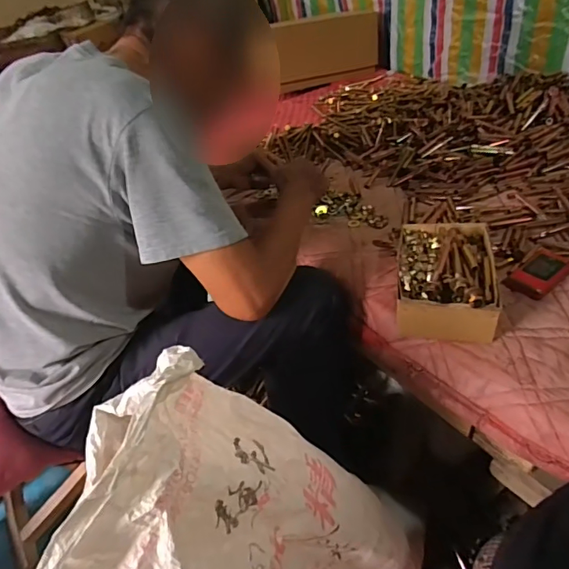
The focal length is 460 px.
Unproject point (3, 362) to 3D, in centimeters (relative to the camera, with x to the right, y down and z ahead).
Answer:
(-38.1, 10.5, 62.3)

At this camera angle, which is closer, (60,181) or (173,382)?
(173,382)

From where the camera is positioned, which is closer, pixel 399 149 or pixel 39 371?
pixel 39 371

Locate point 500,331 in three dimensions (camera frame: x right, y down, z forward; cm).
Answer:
(30.1, 6.5, 64.1)

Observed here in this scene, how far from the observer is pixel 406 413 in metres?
1.081

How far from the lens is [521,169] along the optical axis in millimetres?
956

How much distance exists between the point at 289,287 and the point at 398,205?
368 mm

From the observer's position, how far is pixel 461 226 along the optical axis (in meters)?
0.723

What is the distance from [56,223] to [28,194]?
4.3 cm

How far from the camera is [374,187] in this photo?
100.3 centimetres

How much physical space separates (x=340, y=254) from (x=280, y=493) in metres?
0.455

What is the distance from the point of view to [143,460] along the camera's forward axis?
387 millimetres

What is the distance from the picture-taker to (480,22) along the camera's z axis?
1299 mm

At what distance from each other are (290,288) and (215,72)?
1.160ft

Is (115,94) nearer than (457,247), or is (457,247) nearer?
(115,94)

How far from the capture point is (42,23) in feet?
7.425

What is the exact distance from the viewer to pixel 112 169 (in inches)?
21.65

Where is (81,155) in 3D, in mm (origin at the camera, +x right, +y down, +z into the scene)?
(-237, -151, 536)

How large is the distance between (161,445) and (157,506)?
0.047 metres

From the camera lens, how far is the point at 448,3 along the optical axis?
135.3 cm

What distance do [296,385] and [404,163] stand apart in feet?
1.897

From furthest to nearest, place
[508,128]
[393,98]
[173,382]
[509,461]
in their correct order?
[393,98] > [508,128] > [509,461] > [173,382]

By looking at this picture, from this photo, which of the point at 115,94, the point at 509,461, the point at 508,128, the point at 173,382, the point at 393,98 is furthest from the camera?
the point at 393,98
